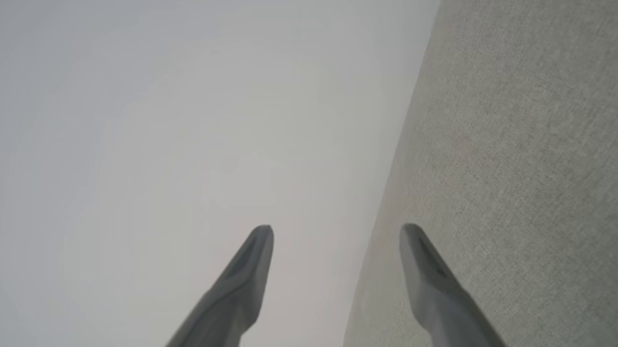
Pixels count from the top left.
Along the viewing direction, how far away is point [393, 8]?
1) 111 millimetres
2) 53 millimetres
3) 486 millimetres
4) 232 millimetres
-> 3)
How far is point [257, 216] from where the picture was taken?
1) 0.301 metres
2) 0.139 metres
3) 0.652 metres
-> 3)
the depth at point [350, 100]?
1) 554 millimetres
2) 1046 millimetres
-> 1)
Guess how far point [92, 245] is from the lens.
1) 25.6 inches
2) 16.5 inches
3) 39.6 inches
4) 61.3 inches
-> 1)
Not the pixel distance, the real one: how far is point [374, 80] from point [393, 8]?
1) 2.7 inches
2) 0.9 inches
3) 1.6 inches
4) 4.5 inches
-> 4)
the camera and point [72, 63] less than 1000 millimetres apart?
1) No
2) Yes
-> 2)
